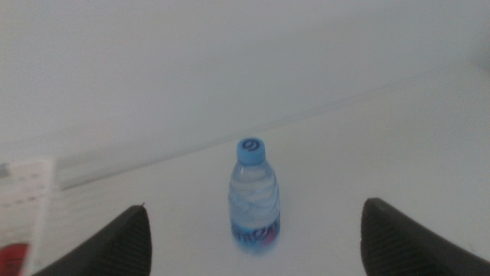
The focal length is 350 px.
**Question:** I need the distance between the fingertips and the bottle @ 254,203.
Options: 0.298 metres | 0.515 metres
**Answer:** 0.298 metres

